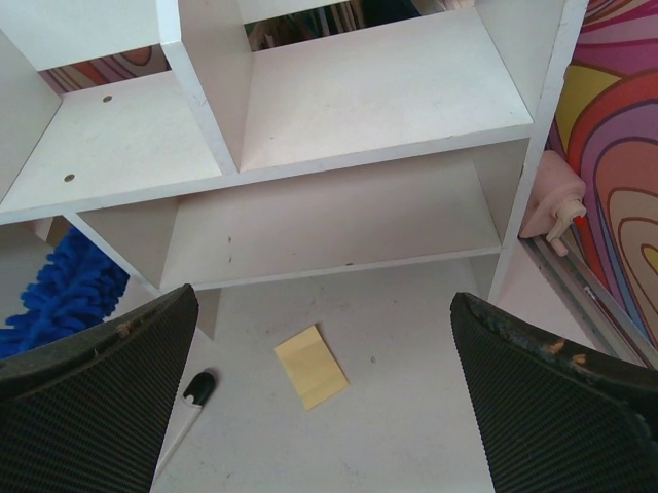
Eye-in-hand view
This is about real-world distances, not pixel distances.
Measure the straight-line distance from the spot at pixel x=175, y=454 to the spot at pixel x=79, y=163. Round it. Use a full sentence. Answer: The spot at pixel x=175, y=454 and the spot at pixel x=79, y=163 are 12 inches apart.
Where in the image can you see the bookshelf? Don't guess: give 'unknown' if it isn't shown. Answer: x=360, y=103
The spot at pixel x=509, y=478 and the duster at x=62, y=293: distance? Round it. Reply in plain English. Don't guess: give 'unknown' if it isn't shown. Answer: Straight-line distance, the spot at pixel x=509, y=478 to the duster at x=62, y=293: 13 inches.
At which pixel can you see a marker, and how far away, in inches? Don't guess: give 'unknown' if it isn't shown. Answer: x=196, y=388, 17 inches
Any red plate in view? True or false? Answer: False
